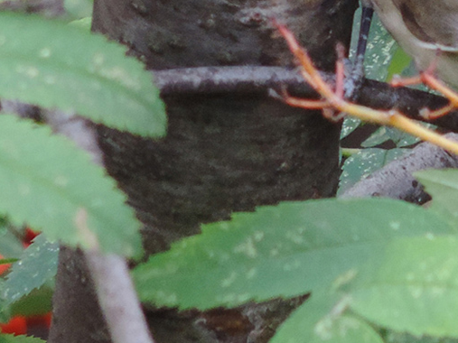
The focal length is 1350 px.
Operator: Range to the green leaf at (276, 250)?
[A] 0.542 meters
[B] 0.970 meters
[C] 0.303 meters
[D] 1.735 meters
Robot: [C]
Operator: The green leaf at (276, 250), length end to end?
[A] 0.070 meters
[B] 0.522 meters
[C] 0.137 meters
[D] 0.268 meters
Robot: [A]
